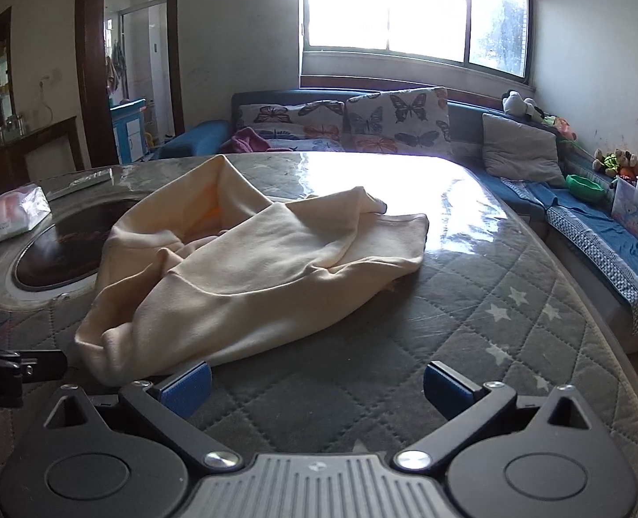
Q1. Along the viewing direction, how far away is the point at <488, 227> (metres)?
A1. roughly 0.377 m

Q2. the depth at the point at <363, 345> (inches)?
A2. roughly 8.5 in

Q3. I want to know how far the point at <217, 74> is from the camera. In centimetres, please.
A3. roughly 176.4 cm

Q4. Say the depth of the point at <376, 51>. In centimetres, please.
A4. roughly 225.7 cm

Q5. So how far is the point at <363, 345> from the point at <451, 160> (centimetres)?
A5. roughly 184.4 cm

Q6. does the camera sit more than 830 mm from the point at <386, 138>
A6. yes

